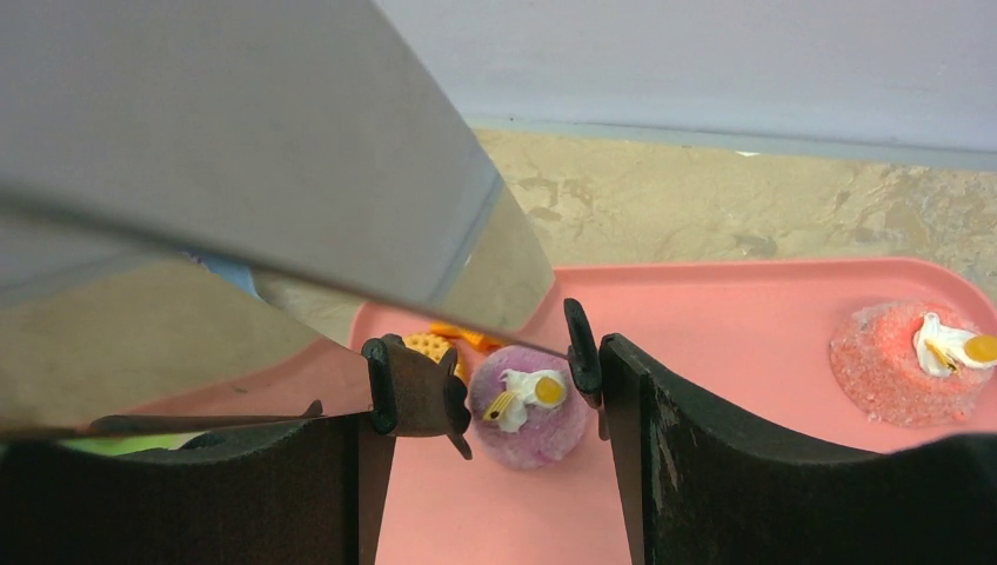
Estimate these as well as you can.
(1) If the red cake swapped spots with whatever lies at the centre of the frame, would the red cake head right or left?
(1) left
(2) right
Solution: 1
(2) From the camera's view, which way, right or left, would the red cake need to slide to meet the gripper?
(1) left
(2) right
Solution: 1
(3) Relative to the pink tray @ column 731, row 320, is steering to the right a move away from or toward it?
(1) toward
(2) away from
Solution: 1
